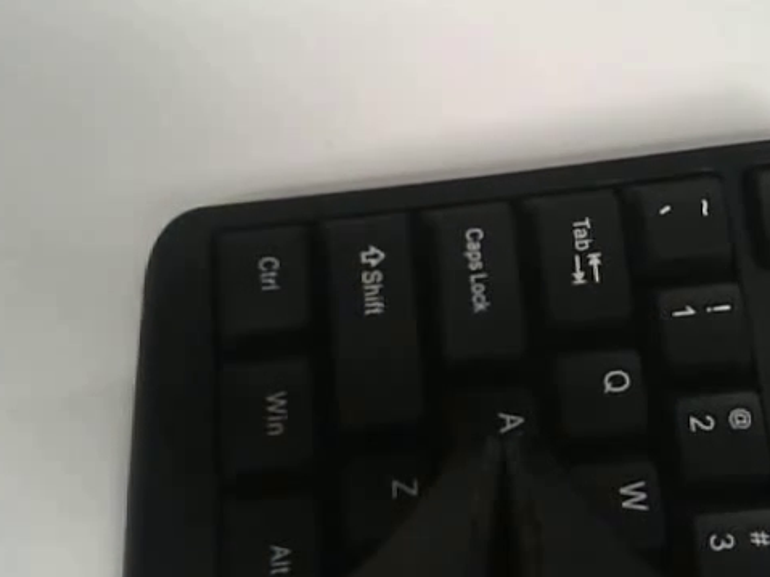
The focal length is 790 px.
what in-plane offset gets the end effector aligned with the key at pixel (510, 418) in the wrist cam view Just 0.2 cm to the right and 1.0 cm up.
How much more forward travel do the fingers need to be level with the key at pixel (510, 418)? Estimated 2.0 cm.
